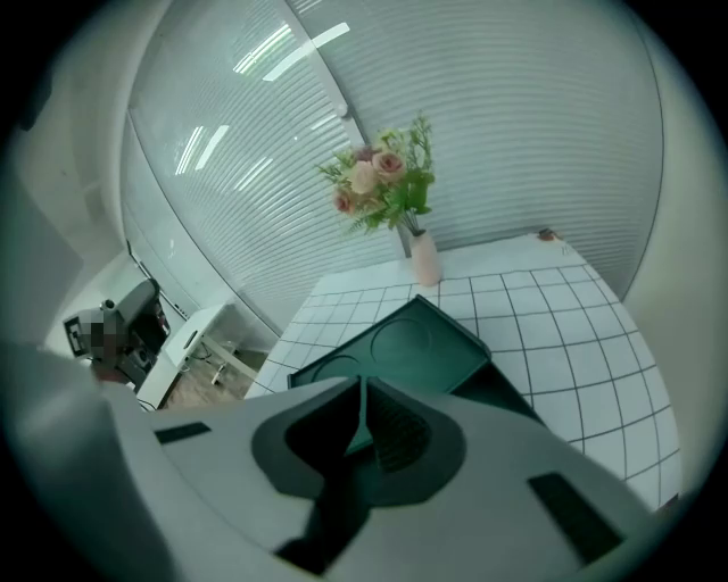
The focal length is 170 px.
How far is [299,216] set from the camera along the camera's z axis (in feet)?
1.839

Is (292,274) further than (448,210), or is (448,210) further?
(292,274)

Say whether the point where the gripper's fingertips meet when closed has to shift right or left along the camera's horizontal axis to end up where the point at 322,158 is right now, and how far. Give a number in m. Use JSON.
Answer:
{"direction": "left", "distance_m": 0.112}

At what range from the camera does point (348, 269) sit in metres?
0.669

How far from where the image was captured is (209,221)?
0.655 m

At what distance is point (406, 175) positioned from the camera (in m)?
0.195

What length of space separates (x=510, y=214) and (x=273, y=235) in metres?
0.830

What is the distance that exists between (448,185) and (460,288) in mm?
277

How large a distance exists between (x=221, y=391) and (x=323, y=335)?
2164 mm

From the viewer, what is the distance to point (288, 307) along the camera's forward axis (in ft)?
3.133

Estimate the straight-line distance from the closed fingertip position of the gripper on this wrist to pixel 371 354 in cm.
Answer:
12.6

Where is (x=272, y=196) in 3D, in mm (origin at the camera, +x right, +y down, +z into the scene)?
(-327, -339, 525)

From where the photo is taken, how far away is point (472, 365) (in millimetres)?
158

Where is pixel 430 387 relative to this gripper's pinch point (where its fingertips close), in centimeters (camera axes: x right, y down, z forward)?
(7.8, 5.0, 5.5)

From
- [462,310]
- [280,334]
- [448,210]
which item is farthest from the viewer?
[280,334]

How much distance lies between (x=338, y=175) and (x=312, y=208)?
1.125 ft

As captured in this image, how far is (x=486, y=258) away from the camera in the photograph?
1.207 feet

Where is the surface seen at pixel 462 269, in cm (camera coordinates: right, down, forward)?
(23.7, -5.0, 37.7)

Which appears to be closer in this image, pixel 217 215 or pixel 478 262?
pixel 478 262

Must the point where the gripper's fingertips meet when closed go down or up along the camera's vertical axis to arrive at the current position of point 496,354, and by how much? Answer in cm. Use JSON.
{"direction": "down", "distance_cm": 4.1}

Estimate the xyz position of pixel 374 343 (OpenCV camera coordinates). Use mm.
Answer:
(16, 76, 238)

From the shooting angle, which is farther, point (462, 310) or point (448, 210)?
point (448, 210)

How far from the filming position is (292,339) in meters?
0.439

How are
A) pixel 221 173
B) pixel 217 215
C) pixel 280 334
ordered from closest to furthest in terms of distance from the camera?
1. pixel 221 173
2. pixel 217 215
3. pixel 280 334

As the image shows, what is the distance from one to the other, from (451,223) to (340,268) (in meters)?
0.426

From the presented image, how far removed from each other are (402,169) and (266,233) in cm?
65.6

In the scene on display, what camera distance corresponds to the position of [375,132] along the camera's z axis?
33.9cm
